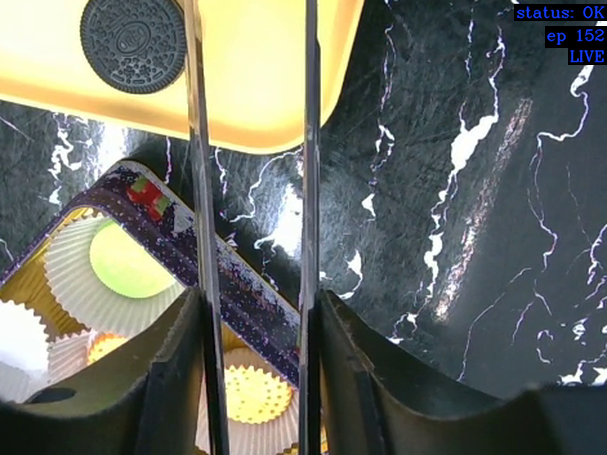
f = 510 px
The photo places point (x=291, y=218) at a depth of 254 mm.
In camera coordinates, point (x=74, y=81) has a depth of 223 mm.
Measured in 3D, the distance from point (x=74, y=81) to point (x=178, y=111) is 50 mm.
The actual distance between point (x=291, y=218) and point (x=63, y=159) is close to 118 mm.
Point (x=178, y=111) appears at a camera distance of 227 mm.
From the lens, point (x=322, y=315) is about 122 mm away.
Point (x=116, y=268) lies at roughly 251 mm from the camera.
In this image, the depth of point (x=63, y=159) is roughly 243 mm.
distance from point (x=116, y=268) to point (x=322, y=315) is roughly 163 mm
